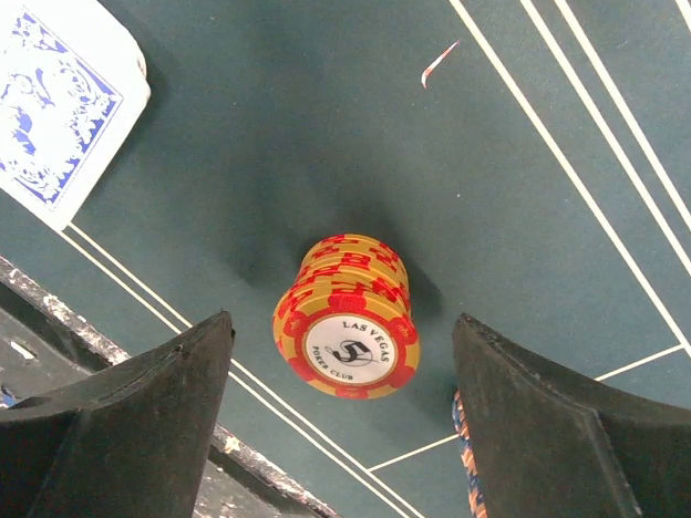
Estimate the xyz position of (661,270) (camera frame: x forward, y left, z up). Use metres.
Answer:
(0.140, -0.103, -0.004)

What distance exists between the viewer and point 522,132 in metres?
0.125

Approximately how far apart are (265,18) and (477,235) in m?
0.091

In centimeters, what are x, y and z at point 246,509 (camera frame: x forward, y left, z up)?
(26.8, 6.2, -15.8)

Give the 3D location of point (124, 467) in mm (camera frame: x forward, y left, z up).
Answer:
(76, 40, -37)

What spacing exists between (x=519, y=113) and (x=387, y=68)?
0.040m

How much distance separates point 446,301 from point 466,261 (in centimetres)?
1.8

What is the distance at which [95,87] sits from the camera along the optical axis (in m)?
0.118

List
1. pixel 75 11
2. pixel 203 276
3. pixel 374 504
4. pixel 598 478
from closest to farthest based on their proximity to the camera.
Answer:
pixel 598 478 → pixel 75 11 → pixel 203 276 → pixel 374 504

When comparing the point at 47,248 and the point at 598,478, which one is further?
the point at 47,248

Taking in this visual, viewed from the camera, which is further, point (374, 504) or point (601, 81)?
point (374, 504)

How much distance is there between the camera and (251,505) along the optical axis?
264mm

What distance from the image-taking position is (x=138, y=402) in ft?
0.267

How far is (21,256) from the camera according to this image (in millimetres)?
180

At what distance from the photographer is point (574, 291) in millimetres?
149

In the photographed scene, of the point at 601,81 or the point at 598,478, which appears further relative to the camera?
the point at 601,81

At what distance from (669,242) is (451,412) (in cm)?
10.5

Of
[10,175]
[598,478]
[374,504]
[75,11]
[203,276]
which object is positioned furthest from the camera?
[374,504]

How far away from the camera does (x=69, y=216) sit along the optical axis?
5.59 inches

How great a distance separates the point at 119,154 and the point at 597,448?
0.513ft

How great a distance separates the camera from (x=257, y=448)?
224mm

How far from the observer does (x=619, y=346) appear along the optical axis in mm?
157

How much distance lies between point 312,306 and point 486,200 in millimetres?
64
